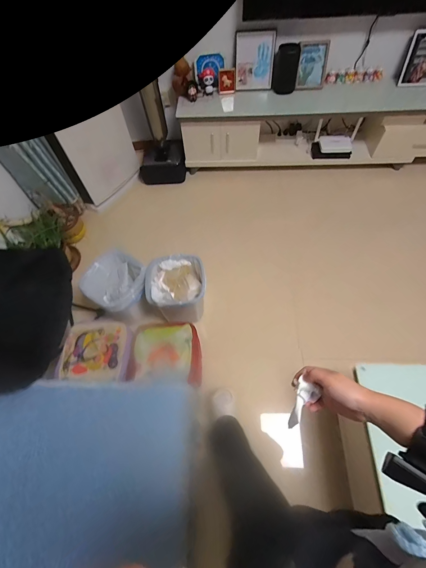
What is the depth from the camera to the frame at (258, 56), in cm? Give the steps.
Edge pixels: (255, 30), (254, 90)
True span across the line of sight ≈ 32.0 cm
Span in pixels = √((255 − 254)² + (90 − 30)²) = 60 px
Focal length ≈ 280 px
Distance = focal length × true span / span in pixels = 280 × 32.0 / 60 = 149.3 cm
